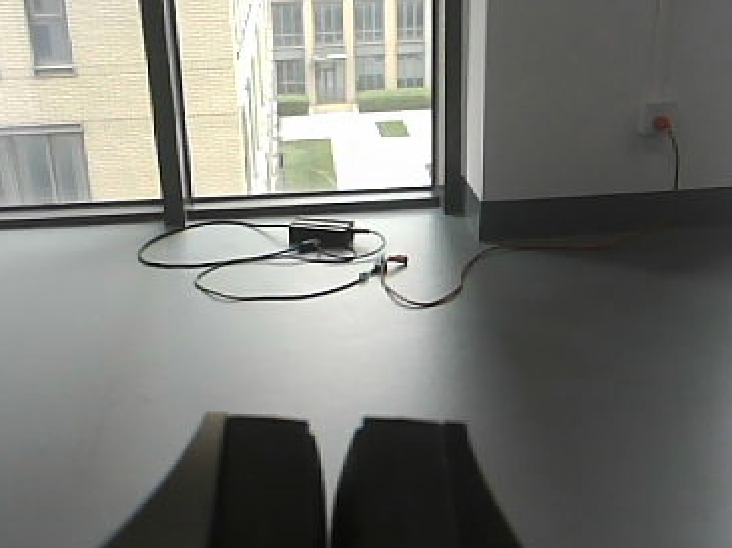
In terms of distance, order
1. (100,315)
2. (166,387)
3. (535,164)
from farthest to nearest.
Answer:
(535,164) > (100,315) > (166,387)

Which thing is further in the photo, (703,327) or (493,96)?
(493,96)

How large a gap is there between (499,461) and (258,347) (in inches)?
25.97

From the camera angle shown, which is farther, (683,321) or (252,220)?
(252,220)

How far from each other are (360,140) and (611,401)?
169.9 centimetres

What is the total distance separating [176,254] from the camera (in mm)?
2745

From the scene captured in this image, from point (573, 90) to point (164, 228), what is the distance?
1.249 m

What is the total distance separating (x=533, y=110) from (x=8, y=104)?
66.93 inches

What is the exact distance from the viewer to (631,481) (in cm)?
169.1

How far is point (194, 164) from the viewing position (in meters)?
3.114

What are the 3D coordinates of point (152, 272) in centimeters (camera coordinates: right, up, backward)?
(-57.5, 0.5, -262.3)

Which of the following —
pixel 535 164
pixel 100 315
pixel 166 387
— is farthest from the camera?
pixel 535 164

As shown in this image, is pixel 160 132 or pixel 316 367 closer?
pixel 316 367

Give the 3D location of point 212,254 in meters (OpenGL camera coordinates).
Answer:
(-0.430, 0.056, -2.734)

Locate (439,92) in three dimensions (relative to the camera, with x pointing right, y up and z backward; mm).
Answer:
(231, 569, -3096)

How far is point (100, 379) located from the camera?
206.3cm

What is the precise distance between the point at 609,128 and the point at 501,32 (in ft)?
1.327

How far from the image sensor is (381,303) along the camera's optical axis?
238.4 centimetres

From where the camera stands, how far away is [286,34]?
10.704ft

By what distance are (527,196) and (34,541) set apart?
1698 millimetres

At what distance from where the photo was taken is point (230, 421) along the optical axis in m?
0.116

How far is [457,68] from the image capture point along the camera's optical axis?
2944 mm

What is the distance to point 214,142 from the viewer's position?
315.3 cm
